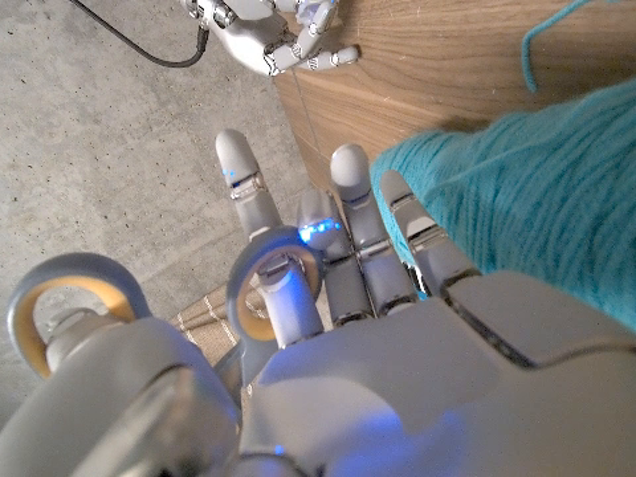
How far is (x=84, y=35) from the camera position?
2.119 ft

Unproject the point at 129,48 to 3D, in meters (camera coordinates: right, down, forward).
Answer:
(-0.438, -0.404, 0.684)

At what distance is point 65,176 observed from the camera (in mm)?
748

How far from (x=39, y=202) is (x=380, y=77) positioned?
89.7cm

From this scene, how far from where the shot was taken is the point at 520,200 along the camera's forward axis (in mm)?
127

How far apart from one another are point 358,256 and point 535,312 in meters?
0.056

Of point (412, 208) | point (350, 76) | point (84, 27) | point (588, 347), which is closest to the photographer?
point (588, 347)

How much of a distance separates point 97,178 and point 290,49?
2.244ft

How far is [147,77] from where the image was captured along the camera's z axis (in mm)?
721

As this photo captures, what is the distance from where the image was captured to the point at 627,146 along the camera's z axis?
10.3 cm

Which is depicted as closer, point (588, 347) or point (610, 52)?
point (588, 347)

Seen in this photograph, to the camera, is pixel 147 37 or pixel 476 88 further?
pixel 147 37

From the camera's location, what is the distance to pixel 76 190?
0.770 meters

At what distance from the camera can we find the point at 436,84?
0.272 metres

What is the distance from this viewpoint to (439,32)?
244 millimetres

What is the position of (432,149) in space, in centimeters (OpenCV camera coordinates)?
(8.6, -6.1, 22.5)

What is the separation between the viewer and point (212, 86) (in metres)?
0.781

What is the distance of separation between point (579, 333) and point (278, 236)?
0.258ft

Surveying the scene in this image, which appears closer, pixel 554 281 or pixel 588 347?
pixel 588 347

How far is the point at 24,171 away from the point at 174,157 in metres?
0.341

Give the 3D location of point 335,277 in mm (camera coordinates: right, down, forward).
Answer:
(6, 13, 106)

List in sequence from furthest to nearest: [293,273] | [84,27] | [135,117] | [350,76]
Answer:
[135,117] > [84,27] > [350,76] > [293,273]

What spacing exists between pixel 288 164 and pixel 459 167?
827 millimetres
